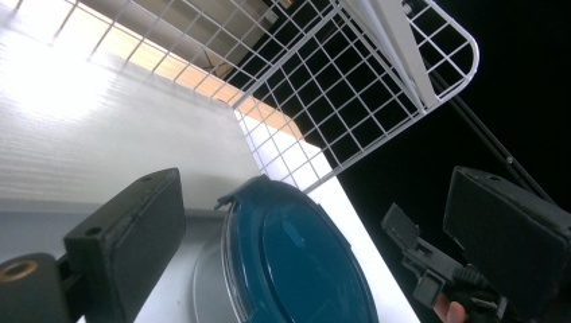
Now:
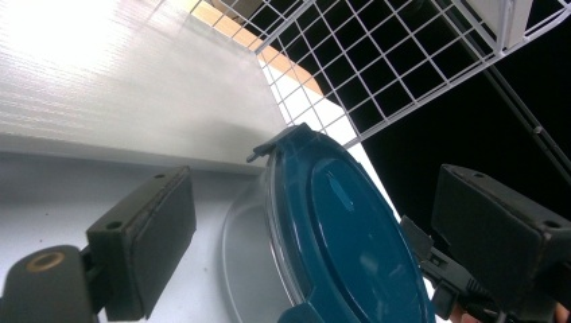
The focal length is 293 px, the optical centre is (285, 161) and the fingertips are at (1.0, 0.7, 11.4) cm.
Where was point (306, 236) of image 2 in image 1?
[253, 274]
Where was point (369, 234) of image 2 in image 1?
[318, 267]
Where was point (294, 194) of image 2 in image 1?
[245, 239]
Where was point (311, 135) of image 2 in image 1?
[269, 185]
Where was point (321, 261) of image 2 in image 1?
[267, 293]
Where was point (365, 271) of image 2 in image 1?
[310, 301]
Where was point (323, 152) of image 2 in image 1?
[279, 199]
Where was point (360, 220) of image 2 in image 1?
[309, 255]
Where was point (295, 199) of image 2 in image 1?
[246, 243]
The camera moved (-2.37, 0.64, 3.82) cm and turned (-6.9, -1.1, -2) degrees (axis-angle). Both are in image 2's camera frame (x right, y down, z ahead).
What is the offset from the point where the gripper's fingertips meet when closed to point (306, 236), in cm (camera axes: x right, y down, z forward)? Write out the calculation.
Same point in image 1: (253, 274)
Lens distortion: small
Corrected for the turn = (253, 274) rotated by (6.9, 1.1, 2) degrees = (257, 234)
Shift in x = 257 - 306 = -49 px
Pixels from centre = 257 - 285 = -28 px
Depth = (focal length × move right - pixels from centre × move ahead) / shift = (293 × (-2.37) - (-28) × 3.82) / (-49) = (-694.41 - (-106.96)) / (-49) = -587.45 / (-49) = 12.0 cm
Right of the camera = (x - centre x) × depth / focal length = (306 - 285) × 12.0 / 293 = 0.9 cm
Down from the camera = (y - centre y) × depth / focal length = (236 - 161) × 12.0 / 293 = 3.1 cm
From the fingertips = (right, down, depth) - fingertips = (0.9, 3.1, 12.0) - (1.0, 0.7, 11.4) = (-0.1, 2.4, 0.6) cm
If I closed now, would that point be between the fingertips? no
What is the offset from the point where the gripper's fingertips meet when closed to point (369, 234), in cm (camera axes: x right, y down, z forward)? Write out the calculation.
Same point in image 1: (318, 267)
Lens distortion: small
Corrected for the turn = (318, 267) rotated by (6.9, 1.1, 2) degrees = (319, 230)
Shift in x = 319 - 369 = -50 px
Pixels from centre = 319 - 285 = 34 px
Depth = (focal length × move right - pixels from centre × move ahead) / shift = (293 × (-2.37) - 34 × 3.82) / (-50) = (-694.41 - 129.88) / (-50) = -824.29 / (-50) = 16.5 cm
Right of the camera = (x - centre x) × depth / focal length = (369 - 285) × 16.5 / 293 = 4.7 cm
Down from the camera = (y - centre y) × depth / focal length = (234 - 161) × 16.5 / 293 = 4.1 cm
From the fingertips = (right, down, depth) - fingertips = (4.7, 4.1, 16.5) - (1.0, 0.7, 11.4) = (3.7, 3.4, 5.1) cm
If I closed now, would that point be between the fingertips? no
